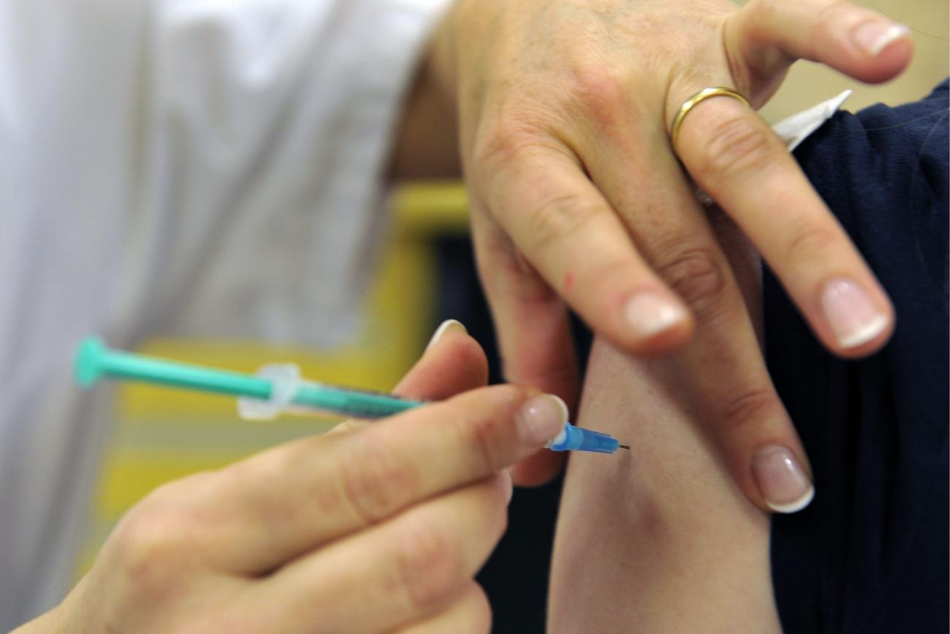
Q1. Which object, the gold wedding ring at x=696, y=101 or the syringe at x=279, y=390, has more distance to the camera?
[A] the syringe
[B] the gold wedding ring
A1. [B]

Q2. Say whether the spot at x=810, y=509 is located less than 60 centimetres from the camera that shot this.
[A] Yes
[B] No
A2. [A]

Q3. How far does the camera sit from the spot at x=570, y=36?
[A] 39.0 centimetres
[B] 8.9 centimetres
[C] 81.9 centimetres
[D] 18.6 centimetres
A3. [A]

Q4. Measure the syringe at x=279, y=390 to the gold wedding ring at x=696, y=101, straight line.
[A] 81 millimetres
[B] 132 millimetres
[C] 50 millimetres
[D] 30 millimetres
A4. [B]

